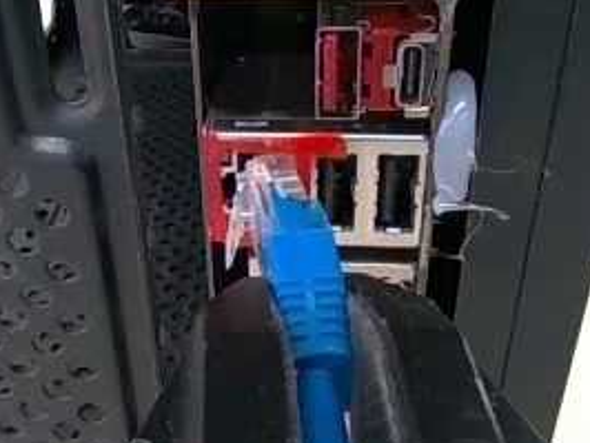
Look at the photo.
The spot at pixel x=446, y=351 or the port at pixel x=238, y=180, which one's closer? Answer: The spot at pixel x=446, y=351.
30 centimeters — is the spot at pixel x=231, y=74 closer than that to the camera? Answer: Yes.
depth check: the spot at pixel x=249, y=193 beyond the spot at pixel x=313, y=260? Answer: Yes.
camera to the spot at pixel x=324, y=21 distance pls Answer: 12.1 centimeters.
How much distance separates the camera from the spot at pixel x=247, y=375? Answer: 7.3 centimeters.
